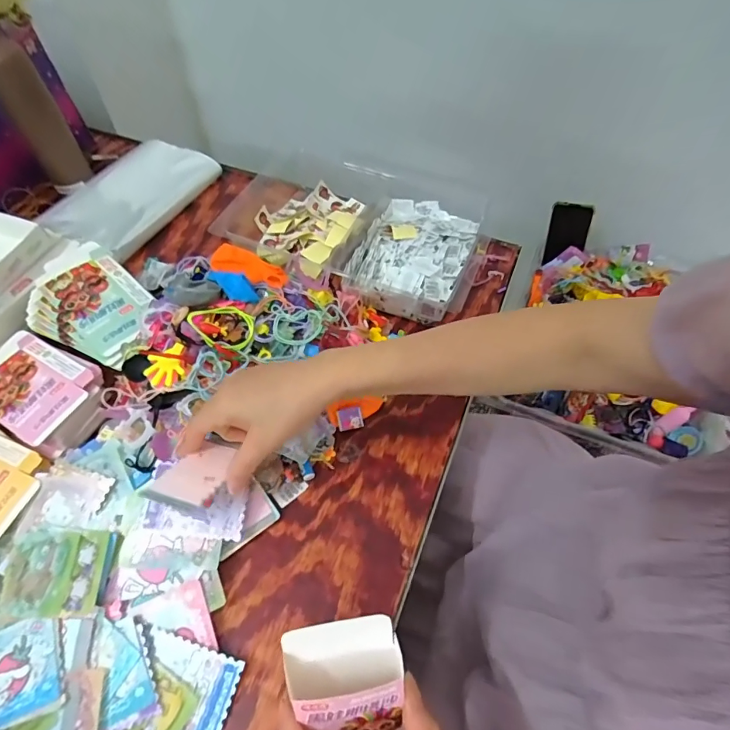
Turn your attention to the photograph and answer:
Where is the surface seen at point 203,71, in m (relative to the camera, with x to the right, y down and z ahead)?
(-0.402, -0.730, 1.120)

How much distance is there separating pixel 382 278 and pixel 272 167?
85.2 cm

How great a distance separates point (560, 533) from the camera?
1.278 ft

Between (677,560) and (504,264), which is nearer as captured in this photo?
(677,560)

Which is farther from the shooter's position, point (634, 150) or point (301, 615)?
point (634, 150)

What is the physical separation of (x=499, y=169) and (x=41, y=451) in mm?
1055

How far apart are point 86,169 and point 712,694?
0.838 m

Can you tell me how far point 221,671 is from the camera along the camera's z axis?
0.343m

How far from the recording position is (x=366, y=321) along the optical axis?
53.5 cm

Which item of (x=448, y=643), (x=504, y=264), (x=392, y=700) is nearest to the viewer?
(x=392, y=700)

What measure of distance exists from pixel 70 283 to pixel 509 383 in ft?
1.561

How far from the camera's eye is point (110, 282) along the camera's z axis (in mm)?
513

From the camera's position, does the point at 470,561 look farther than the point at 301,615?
Yes

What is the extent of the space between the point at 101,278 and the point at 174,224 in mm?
179

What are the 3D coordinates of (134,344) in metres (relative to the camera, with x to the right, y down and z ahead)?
(-0.239, -0.021, 0.467)

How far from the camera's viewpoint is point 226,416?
36.2cm

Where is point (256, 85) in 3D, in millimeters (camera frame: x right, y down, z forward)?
(-252, -650, 1048)

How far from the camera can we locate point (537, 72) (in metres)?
0.715

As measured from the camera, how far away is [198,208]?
2.213 ft

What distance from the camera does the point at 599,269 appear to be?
34.05 inches

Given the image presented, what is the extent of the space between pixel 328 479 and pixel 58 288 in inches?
14.30

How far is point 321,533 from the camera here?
412mm

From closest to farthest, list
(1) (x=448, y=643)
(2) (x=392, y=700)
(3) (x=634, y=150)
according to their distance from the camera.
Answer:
1. (2) (x=392, y=700)
2. (1) (x=448, y=643)
3. (3) (x=634, y=150)
